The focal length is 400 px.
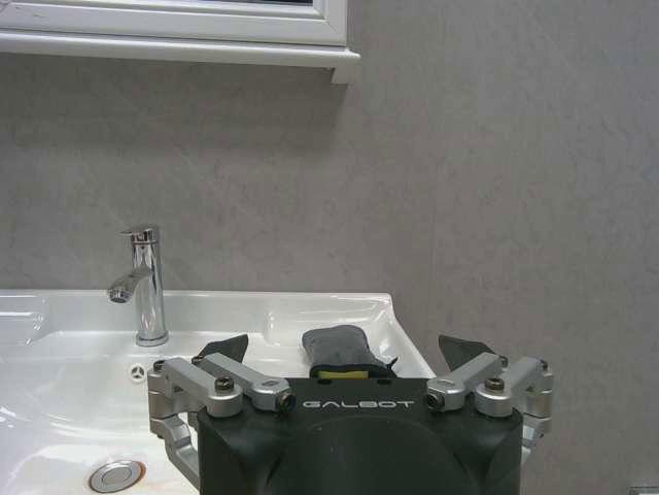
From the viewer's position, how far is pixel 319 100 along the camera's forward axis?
67.9 cm

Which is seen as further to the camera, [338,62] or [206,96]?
[206,96]

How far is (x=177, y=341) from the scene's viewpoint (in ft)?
2.16

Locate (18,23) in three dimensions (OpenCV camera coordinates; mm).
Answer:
(-407, -302, 531)

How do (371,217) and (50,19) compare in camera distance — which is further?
(371,217)

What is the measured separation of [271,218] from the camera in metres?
0.70

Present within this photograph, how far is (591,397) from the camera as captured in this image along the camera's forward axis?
0.80 metres

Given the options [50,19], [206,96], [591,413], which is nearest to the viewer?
[50,19]

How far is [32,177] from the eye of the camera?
66.6 centimetres

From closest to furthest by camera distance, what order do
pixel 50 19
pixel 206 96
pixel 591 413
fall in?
pixel 50 19 → pixel 206 96 → pixel 591 413

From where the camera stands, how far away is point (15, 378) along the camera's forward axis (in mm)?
587

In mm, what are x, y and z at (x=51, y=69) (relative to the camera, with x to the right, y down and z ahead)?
(-440, -293, 643)

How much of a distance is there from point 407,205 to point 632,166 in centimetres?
42.7

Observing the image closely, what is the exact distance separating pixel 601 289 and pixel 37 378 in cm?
97.9

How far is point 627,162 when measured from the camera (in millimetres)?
731

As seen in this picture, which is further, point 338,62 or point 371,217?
point 371,217

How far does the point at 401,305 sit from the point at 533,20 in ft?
1.79

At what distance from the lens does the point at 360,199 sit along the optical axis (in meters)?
0.71

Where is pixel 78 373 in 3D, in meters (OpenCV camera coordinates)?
(-0.366, 0.183, 0.594)

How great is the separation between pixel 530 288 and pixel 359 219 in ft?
1.16

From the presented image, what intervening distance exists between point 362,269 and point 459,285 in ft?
0.61

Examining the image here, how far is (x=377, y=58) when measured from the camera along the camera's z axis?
2.214 feet

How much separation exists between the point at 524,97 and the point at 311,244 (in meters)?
0.46
